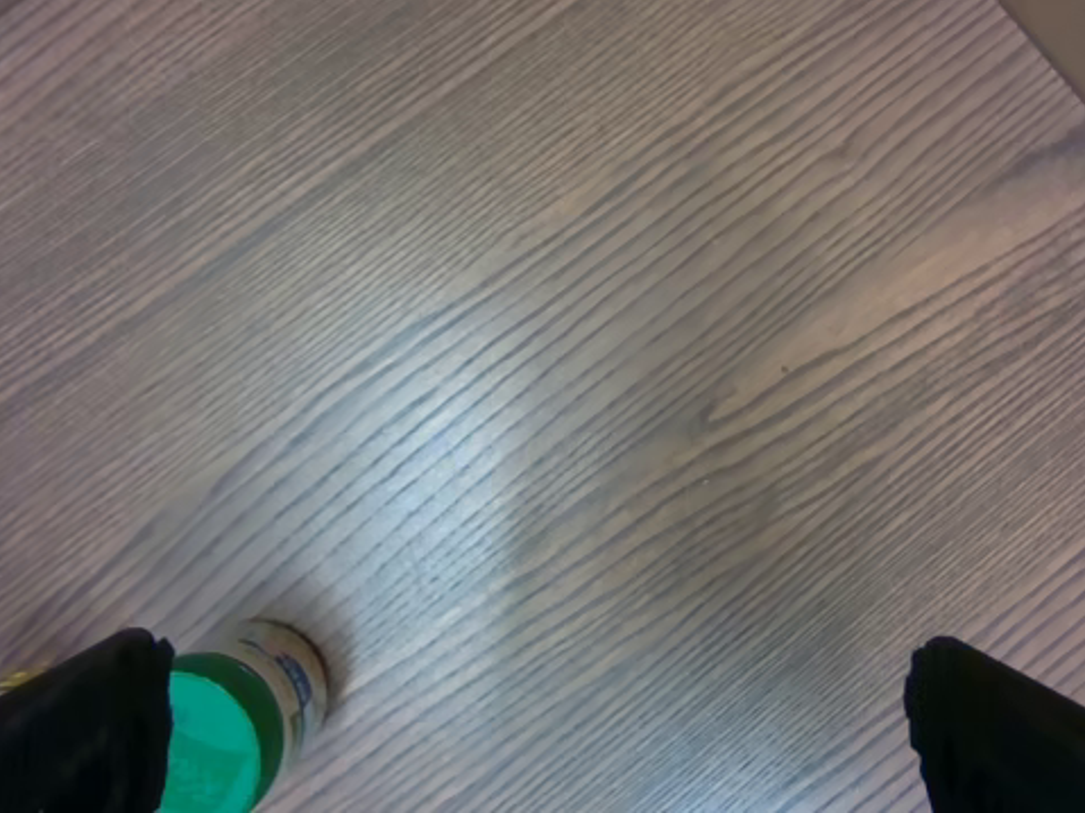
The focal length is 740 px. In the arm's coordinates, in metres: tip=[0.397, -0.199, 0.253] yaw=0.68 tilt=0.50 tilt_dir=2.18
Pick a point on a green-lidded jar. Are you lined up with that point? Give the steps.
Green-lidded jar: at (250, 685)
Spot straight below the gripper: (539, 513)
Offset right in the picture ≈ -0.108 m
Offset up in the picture ≈ -0.059 m
Picture right, in the arm's axes = (cos(yaw), sin(yaw)) = (cos(0.68), sin(0.68)) = (0.778, 0.629)
Picture up, in the arm's axes = (-sin(yaw), cos(yaw)) = (-0.629, 0.778)
Move = offset right × picture right + offset up × picture up = -0.108 × (0.778, 0.629) + (-0.059) × (-0.629, 0.778) = (-0.047, -0.114) m
Target = tip + move = (0.397, -0.199) + (-0.047, -0.114) = (0.350, -0.313) m
Length of the move = √((-0.047)² + (-0.114)²) = 0.123 m
Lined up (within 0.02 m)? 0.123 ≥ 0.02, so no
